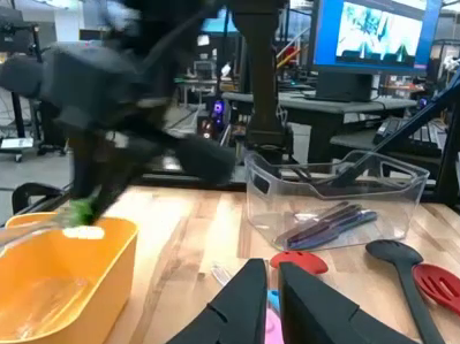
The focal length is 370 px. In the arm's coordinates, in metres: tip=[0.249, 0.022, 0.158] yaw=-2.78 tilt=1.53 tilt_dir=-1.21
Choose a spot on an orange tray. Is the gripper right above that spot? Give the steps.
Orange tray: pixel (39, 303)
Going straight down, the gripper lands: below the image
Gap right in the image ≈ -0.211 m
Gap up in the image ≈ 0.225 m
Image right, in the arm's axes = (cos(yaw), sin(yaw)) = (cos(-2.78), sin(-2.78)) = (-0.935, -0.354)
Image up, in the arm's axes = (-sin(yaw), cos(yaw)) = (0.354, -0.935)
Move = gap right × image right + gap up × image up = -0.211 × (-0.935, -0.354) + 0.225 × (0.354, -0.935) = (0.277, -0.136) m
Goal = tip + move = (0.249, 0.022) + (0.277, -0.136) = (0.526, -0.114) m
Distance to move = √(0.277² + (-0.136)²) = 0.309 m
Lined up (within 0.02 m)? 0.309 ≥ 0.02, so no
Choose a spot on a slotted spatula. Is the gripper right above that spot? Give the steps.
Slotted spatula: pixel (440, 285)
Going straight down, the gripper lands: below the image
Gap right in the image ≈ 0.237 m
Gap up in the image ≈ 0.281 m
Image right, in the arm's axes = (cos(yaw), sin(yaw)) = (cos(-2.78), sin(-2.78)) = (-0.935, -0.354)
Image up, in the arm's axes = (-sin(yaw), cos(yaw)) = (0.354, -0.935)
Move = gap right × image right + gap up × image up = 0.237 × (-0.935, -0.354) + 0.281 × (0.354, -0.935) = (-0.122, -0.347) m
Goal = tip + move = (0.249, 0.022) + (-0.122, -0.347) = (0.127, -0.325) m
Distance to move = √((-0.122)² + (-0.347)²) = 0.368 m
Lined up (within 0.02 m)? 0.368 ≥ 0.02, so no
